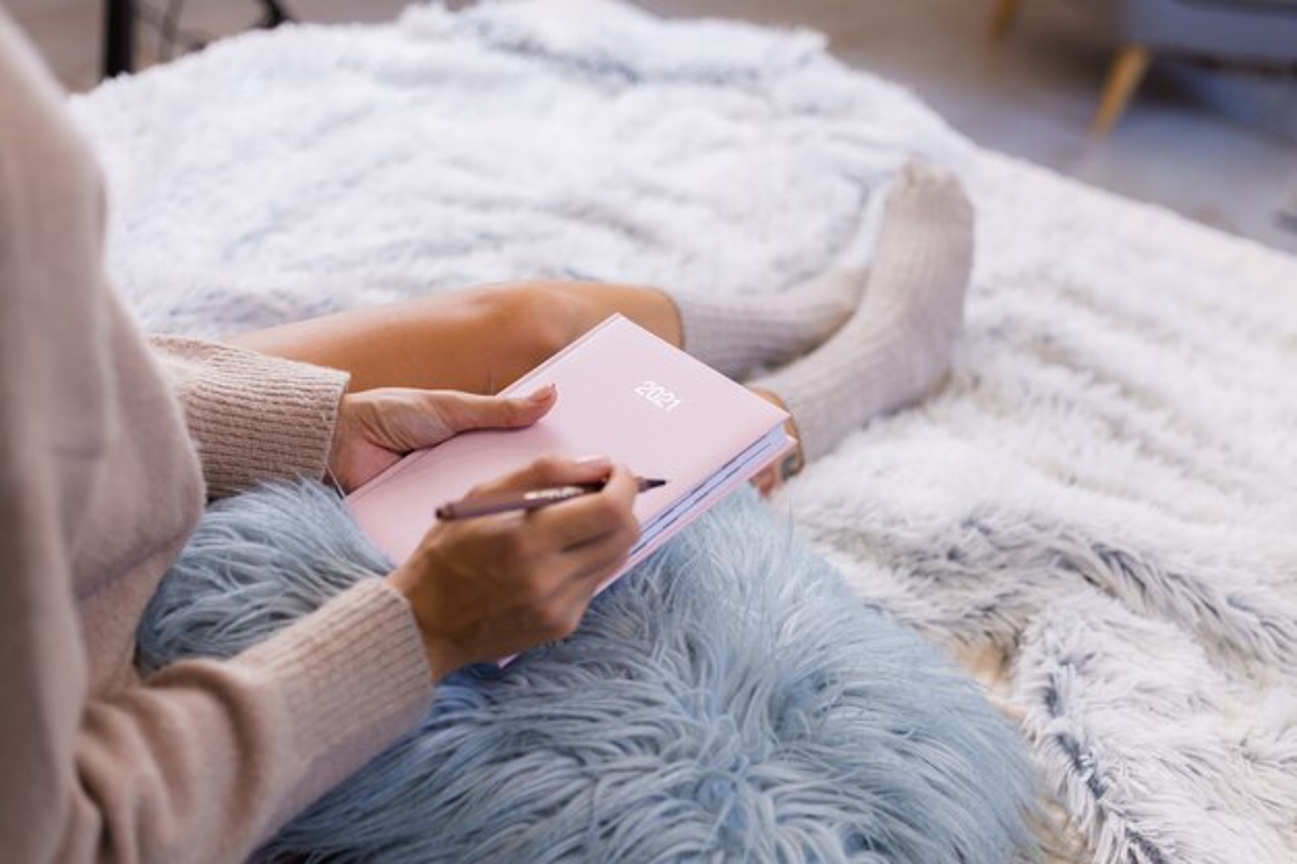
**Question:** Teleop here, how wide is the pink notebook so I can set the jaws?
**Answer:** 12.7 cm

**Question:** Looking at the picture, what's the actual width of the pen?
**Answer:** 0.8 cm

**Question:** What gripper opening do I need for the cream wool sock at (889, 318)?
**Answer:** 7.5 cm

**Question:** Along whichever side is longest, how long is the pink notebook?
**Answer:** 24.2 cm

